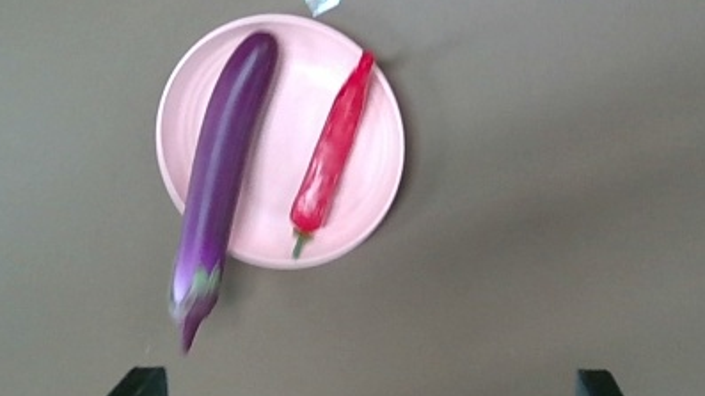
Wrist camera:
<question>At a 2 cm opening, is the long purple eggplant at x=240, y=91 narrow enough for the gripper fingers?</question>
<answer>No.</answer>
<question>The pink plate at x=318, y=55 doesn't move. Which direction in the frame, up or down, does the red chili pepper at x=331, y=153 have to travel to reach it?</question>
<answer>Up.</answer>
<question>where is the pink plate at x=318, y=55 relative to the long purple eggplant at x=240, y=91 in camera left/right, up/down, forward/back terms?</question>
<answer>Right 5.5 cm, then up 2.8 cm, then forward 2.1 cm.</answer>
